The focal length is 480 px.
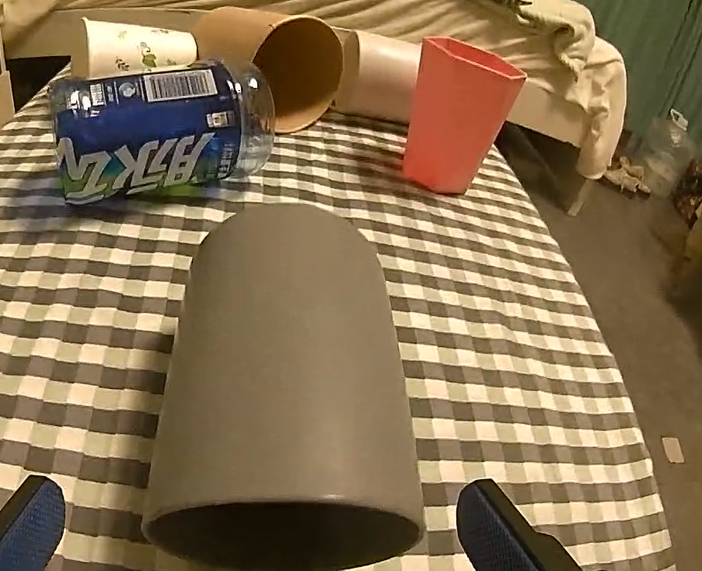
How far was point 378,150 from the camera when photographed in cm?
34.0

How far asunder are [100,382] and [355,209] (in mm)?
172

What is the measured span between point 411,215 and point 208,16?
0.209m

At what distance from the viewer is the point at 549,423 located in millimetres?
204

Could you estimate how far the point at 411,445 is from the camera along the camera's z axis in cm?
11.4

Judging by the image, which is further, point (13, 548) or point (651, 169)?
point (651, 169)

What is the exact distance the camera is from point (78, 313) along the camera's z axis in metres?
0.176

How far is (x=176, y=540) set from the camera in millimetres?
104

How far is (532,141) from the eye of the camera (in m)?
1.770

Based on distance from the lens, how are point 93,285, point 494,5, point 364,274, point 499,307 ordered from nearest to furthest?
point 364,274 → point 93,285 → point 499,307 → point 494,5

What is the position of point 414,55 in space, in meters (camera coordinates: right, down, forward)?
(0.056, -0.180, 0.345)

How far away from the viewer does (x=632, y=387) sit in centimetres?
103.3

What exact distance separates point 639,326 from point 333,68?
128.0 centimetres

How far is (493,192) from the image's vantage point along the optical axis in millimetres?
344

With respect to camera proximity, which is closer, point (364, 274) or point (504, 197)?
point (364, 274)

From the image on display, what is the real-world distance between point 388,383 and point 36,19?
1.362 meters

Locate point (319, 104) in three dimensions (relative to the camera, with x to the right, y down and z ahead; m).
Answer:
(-0.019, -0.137, 0.344)

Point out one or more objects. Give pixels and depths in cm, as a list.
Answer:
- checked table (29,312): 16.9 cm
- blue bottle (154,141): 20.2 cm
- grey cup (282,382): 10.2 cm
- brown paper cup (286,63): 34.6 cm
- pink cup (457,121): 28.4 cm
- white paper cup (130,47): 26.7 cm
